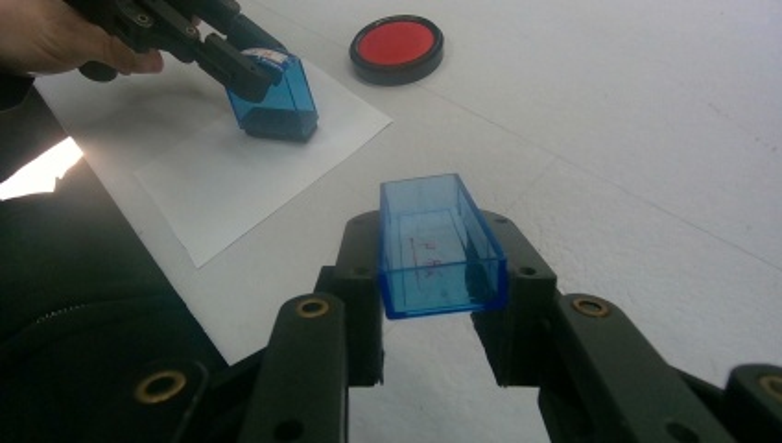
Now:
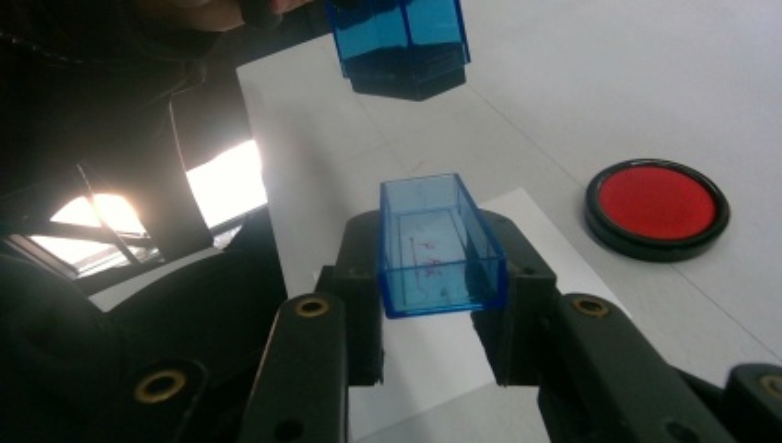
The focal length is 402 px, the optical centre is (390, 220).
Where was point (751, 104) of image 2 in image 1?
out of view
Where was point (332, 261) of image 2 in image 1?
[151, 161]
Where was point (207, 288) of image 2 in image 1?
[22, 222]
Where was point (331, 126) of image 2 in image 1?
hidden
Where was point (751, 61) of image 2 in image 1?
out of view
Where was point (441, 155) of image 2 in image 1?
hidden
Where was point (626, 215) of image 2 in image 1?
[378, 56]
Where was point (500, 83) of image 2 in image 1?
out of view
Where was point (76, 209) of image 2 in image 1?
out of view
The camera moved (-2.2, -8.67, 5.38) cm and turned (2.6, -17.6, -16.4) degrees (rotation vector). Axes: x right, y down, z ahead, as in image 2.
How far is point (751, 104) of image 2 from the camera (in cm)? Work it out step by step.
In image 1: out of view, so can't triangulate
Depth by eye ≈ 26.9 cm
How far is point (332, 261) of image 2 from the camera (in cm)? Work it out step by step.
In image 1: (151, 161)
Lens distortion: small
Without the rotation = (151, 161) rotated by (-2.6, 17.6, 16.4) degrees = (316, 144)
Disparity in y = 144 - 261 = -117 px
Pixels from centre = 144 - 220 = -76 px
Depth = (focal length * move down - pixels from centre * move ahead) / disparity = (402 * (-8.67) - (-76) * 5.38) / (-117) = (-3485.34 - (-408.88)) / (-117) = -3076.46 / (-117) = 26.3 cm
